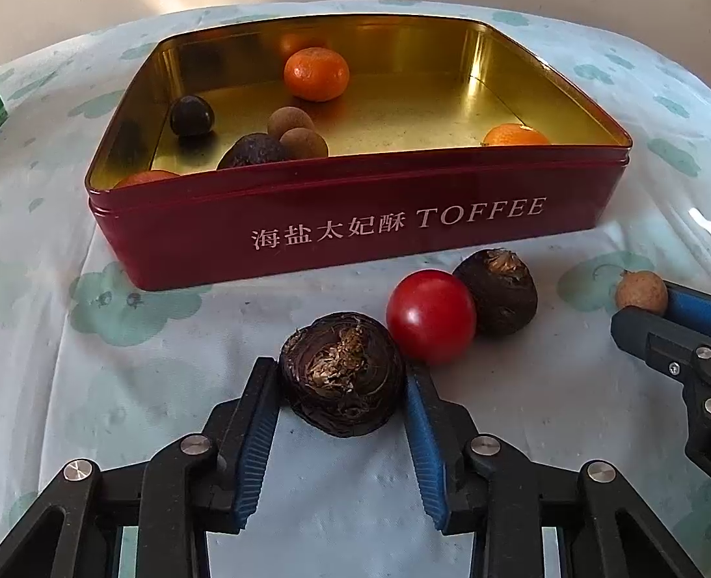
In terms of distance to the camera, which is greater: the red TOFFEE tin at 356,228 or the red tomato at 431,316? The red TOFFEE tin.
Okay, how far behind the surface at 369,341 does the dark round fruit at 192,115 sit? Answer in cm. 8.6 cm.
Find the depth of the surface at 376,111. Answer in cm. 23.5 cm.
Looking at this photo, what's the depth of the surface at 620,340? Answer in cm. 13.7 cm.
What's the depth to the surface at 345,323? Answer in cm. 11.8 cm.
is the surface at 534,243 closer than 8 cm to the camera No.
